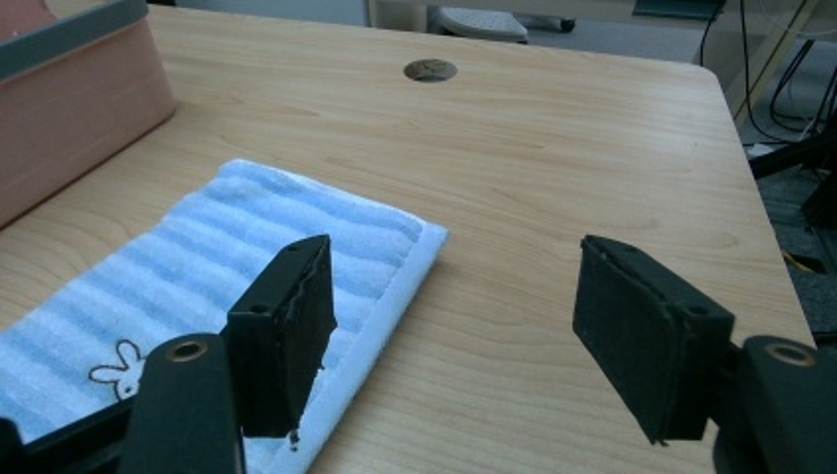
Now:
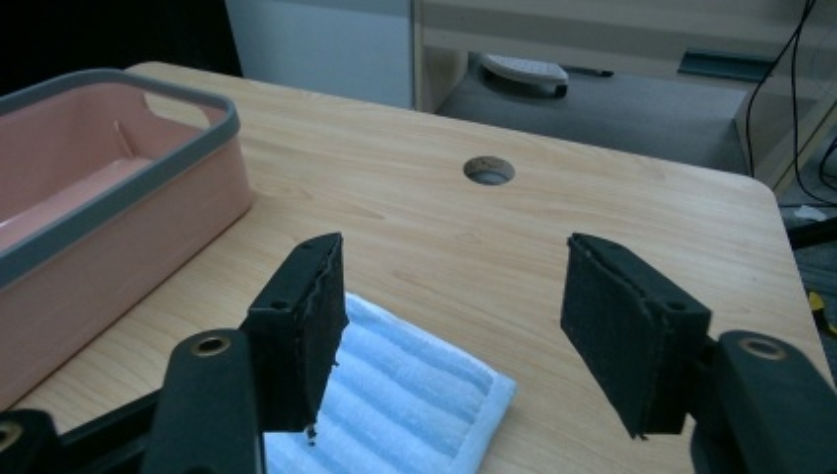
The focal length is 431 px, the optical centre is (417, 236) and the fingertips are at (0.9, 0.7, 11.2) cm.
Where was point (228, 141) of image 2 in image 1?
[134, 22]
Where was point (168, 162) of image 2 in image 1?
[56, 32]
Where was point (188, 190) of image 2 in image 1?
[90, 74]
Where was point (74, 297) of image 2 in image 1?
out of view
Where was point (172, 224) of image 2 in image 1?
[75, 112]
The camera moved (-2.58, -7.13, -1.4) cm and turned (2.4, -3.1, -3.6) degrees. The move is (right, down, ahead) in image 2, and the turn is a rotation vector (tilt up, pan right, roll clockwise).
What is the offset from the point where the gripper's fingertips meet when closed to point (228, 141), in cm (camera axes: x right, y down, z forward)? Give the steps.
Same point in image 1: (134, 22)
Lens distortion: small
Corrected for the turn = (134, 22) rotated by (-2.4, 3.1, 3.6) degrees = (184, 35)
Disparity in y = 35 - 141 = -106 px
Pixels from centre = 35 - 236 = -201 px
Depth = (focal length * move down - pixels from centre * move ahead) / disparity = (431 * (-7.13) - (-201) * (-1.4)) / (-106) = (-3073.03 - 281.4) / (-106) = -3354.43 / (-106) = 31.6 cm
Right of the camera = (x - centre x) * depth / focal length = (228 - 417) * 31.6 / 431 = -13.9 cm
Down from the camera = (y - centre y) * depth / focal length = (141 - 236) * 31.6 / 431 = -7.0 cm
Offset = (right, down, depth) - fingertips = (-13.9, -7.0, 31.6) - (0.9, 0.7, 11.2) = (-14.8, -7.7, 20.4) cm
Between the fingers? no
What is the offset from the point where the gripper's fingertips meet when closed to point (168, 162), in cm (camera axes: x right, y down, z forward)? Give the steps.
Same point in image 1: (56, 32)
Lens distortion: small
Corrected for the turn = (56, 32) rotated by (-2.4, 3.1, 3.6) degrees = (112, 41)
Disparity in y = 41 - 162 = -121 px
Pixels from centre = 41 - 236 = -195 px
Depth = (focal length * move down - pixels from centre * move ahead) / disparity = (431 * (-7.13) - (-195) * (-1.4)) / (-121) = (-3073.03 - 273) / (-121) = -3346.03 / (-121) = 27.7 cm
Right of the camera ≈ -16.2 cm
Down from the camera ≈ -4.8 cm
Offset = (right, down, depth) - fingertips = (-16.2, -4.8, 27.7) - (0.9, 0.7, 11.2) = (-17.1, -5.5, 16.5) cm
Between the fingers? no
